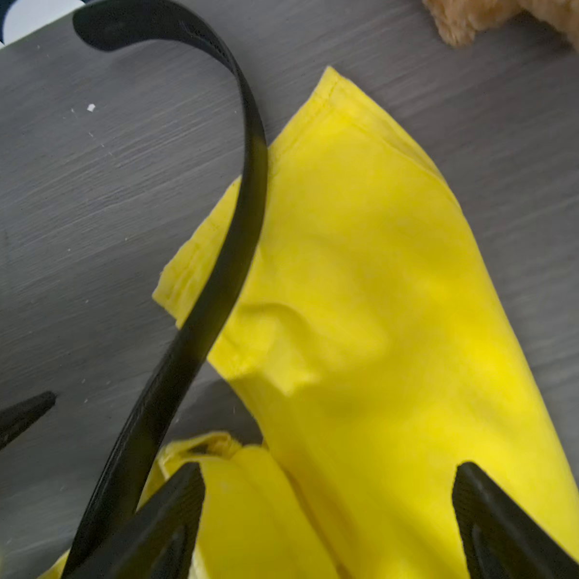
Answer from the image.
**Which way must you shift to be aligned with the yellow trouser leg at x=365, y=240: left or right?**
Right

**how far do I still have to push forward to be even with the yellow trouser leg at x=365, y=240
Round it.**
About 14 cm

